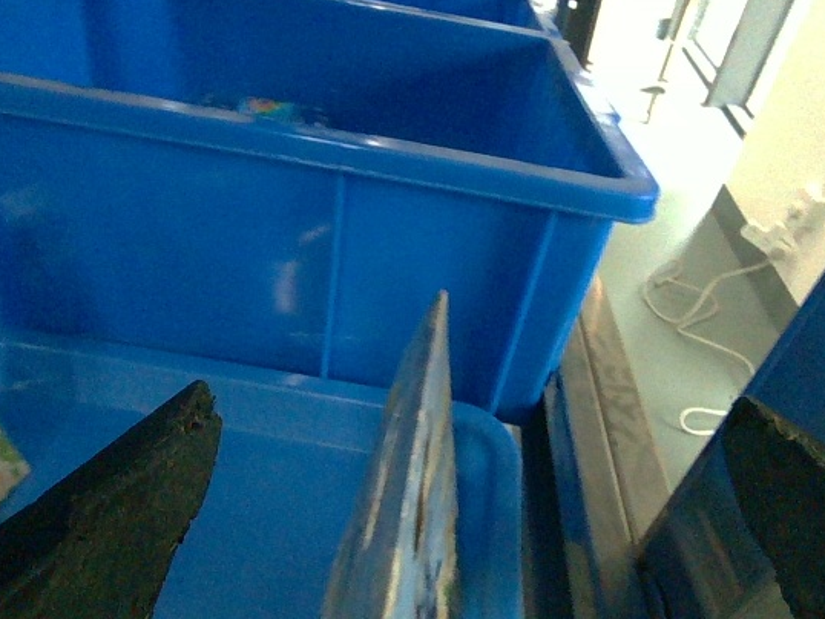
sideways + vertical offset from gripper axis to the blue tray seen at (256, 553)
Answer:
left by 0.088 meters; down by 0.195 meters
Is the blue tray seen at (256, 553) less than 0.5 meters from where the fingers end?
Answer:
yes
